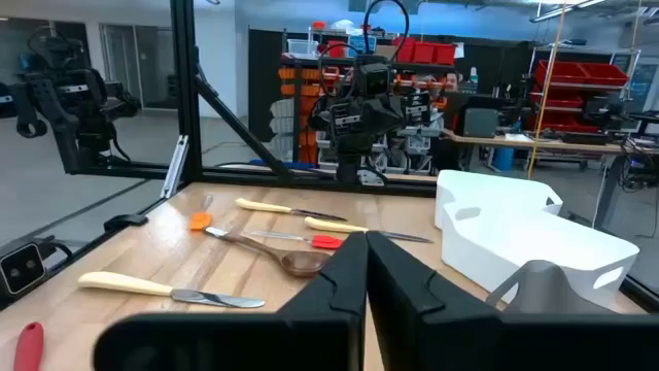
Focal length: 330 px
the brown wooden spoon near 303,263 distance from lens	43.1 centimeters
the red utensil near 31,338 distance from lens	29.3 centimeters
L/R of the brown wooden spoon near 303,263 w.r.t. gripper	Left
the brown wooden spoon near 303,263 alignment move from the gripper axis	Left 4.7 centimeters, down 18.6 centimeters
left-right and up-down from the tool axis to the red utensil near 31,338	Left 27.6 centimeters, down 17.2 centimeters
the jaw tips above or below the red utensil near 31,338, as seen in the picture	Above
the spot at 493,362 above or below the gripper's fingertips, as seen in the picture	Below
